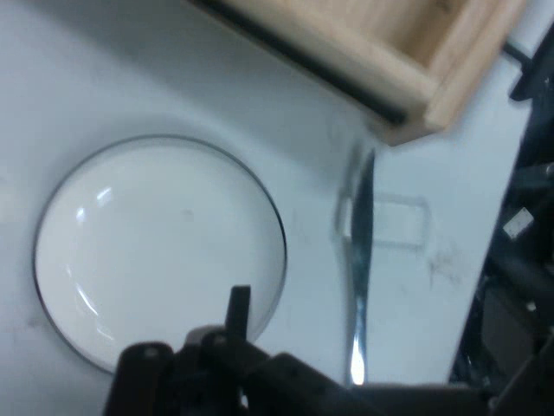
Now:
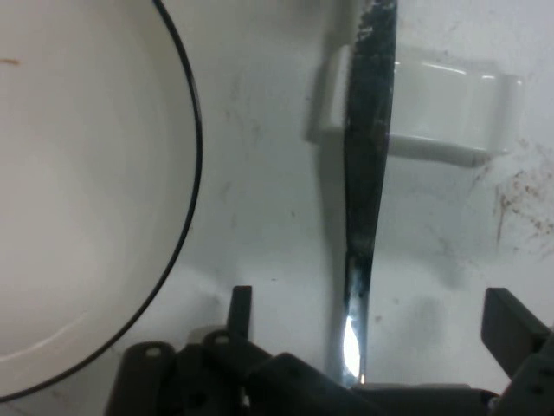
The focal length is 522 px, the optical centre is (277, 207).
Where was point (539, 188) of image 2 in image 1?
[450, 258]
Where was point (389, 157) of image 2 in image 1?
[375, 248]
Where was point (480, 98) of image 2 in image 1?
[416, 218]
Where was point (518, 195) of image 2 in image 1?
[440, 263]
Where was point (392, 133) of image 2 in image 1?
[375, 238]
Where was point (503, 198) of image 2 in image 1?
[432, 265]
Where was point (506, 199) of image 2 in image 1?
[434, 265]
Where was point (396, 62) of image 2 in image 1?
[374, 203]
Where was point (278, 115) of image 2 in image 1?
[317, 230]
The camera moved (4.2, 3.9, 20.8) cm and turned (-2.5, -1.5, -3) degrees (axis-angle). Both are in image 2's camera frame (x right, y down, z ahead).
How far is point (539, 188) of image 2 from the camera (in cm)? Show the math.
Match in image 1: (450, 258)
Lens distortion: small
Corrected for the turn = (450, 258) rotated by (2.5, 1.5, 3) degrees = (462, 245)
Disparity in x = 462 - 539 = -77 px
Pixels from centre = 462 - 277 = 185 px
Depth = (focal length * move right - pixels from centre * move ahead) / disparity = (522 * 4.2 - 185 * 20.8) / (-77) = (2192.4 - 3848) / (-77) = -1655.6 / (-77) = 21.5 cm
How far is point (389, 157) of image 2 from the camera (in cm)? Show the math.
Match in image 1: (375, 248)
Lens distortion: small
Corrected for the turn = (375, 248) rotated by (2.5, 1.5, 3) degrees = (387, 231)
Disparity in y = 231 - 157 = 74 px
Pixels from centre = 231 - 207 = 24 px
Depth = (focal length * move down - pixels from centre * move ahead) / disparity = (522 * 3.9 - 24 * 20.8) / 74 = (2035.8 - 499.2) / 74 = 1536.6 / 74 = 20.8 cm
